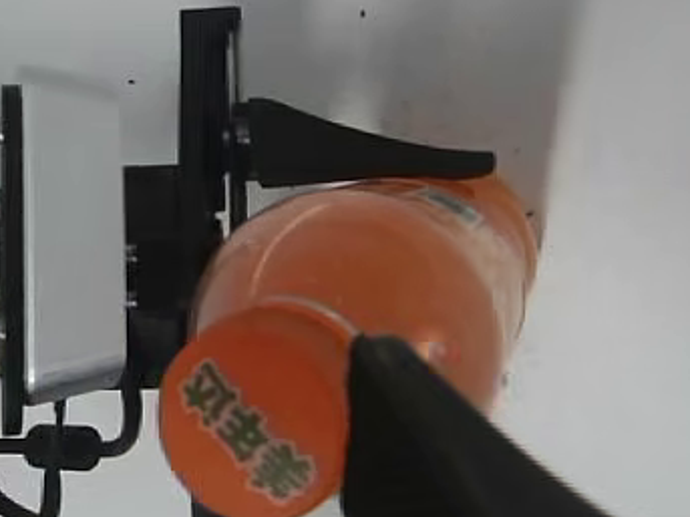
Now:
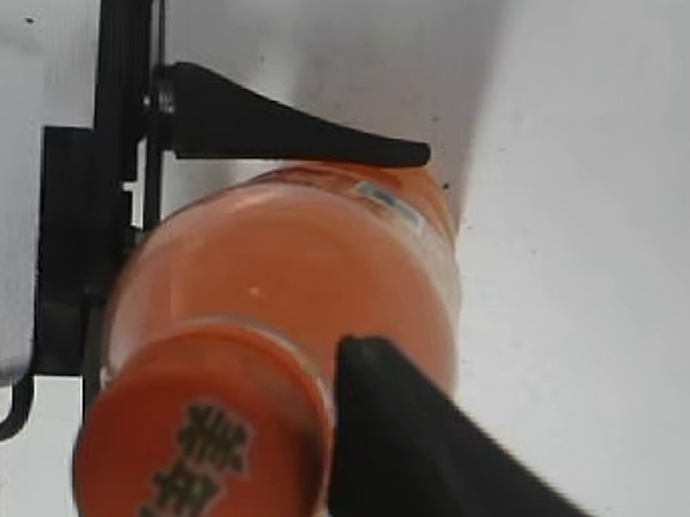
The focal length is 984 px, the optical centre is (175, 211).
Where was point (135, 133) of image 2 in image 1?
[220, 167]
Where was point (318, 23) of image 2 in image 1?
[392, 54]
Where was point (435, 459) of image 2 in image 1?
on the gripper
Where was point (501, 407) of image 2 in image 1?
[603, 411]
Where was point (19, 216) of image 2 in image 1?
[108, 242]
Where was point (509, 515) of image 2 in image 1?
on the gripper
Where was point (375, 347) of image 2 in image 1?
on the gripper
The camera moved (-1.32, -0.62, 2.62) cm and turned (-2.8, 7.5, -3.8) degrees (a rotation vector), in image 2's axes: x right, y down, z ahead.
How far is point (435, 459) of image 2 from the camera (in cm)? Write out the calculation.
Same point in image 1: it moves with the camera, so can't triangulate
Estimated depth ≈ 8.9 cm
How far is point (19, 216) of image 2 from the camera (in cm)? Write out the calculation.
Same point in image 1: (108, 242)
Lens distortion: small
With the camera's turn undone = (108, 242) rotated by (2.8, -7.5, 3.8) degrees = (-24, 185)
Shift in x = -24 - 19 = -43 px
Pixels from centre = -24 - 175 = -199 px
Depth = (focal length × move right - pixels from centre × move ahead) / shift = (984 × (-1.32) - (-199) × 2.62) / (-43) = (-1298.88 - (-521.38)) / (-43) = -777.5 / (-43) = 18.1 cm
